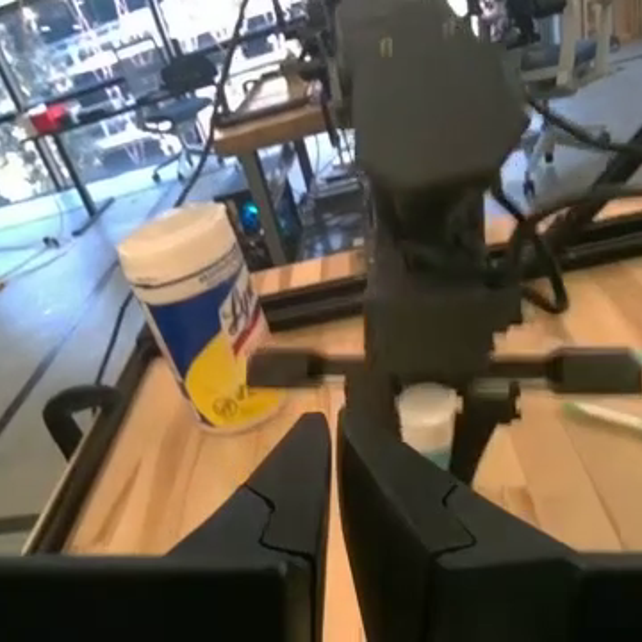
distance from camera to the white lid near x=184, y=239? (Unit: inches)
19.3in, roughly.
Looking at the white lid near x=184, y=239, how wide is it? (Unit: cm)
10.2cm wide.
